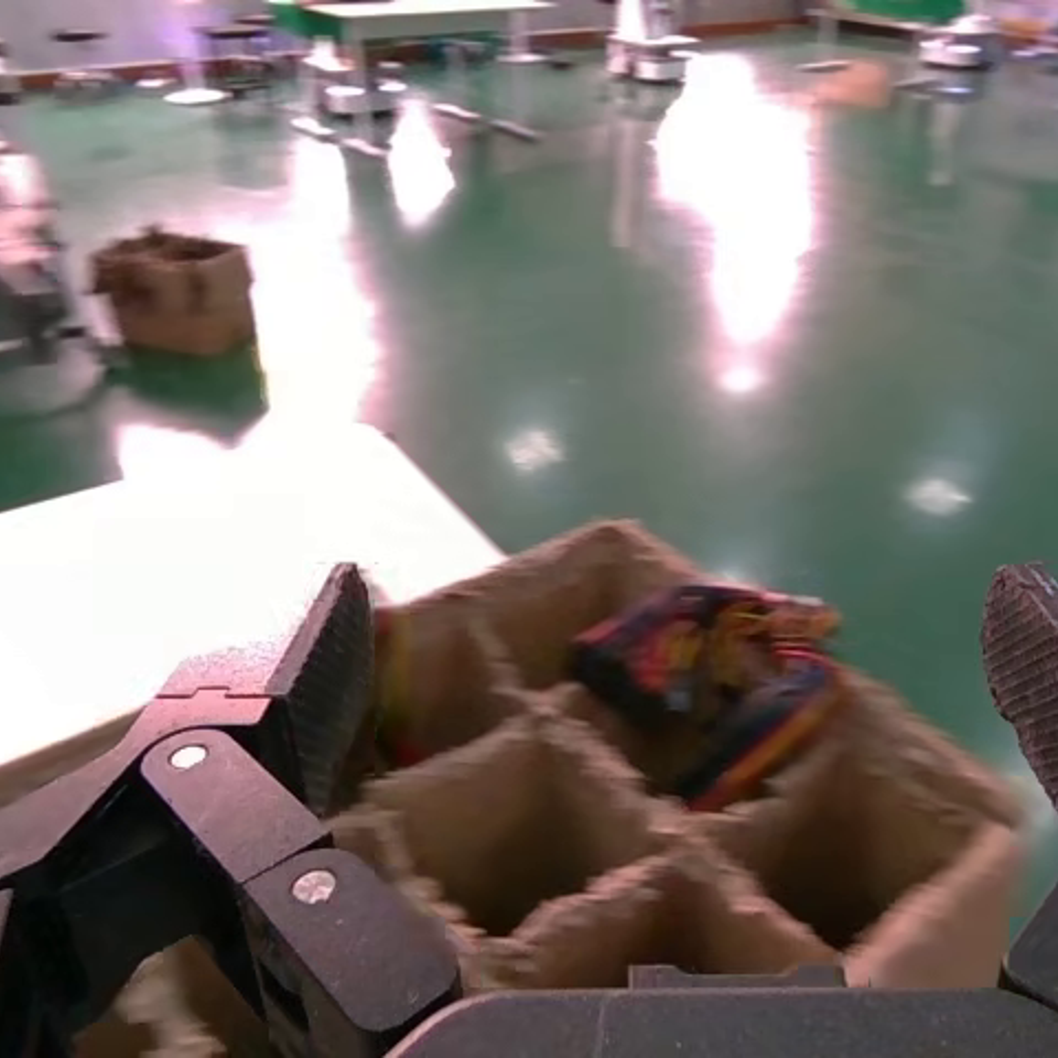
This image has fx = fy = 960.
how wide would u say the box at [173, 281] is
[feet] 1.4
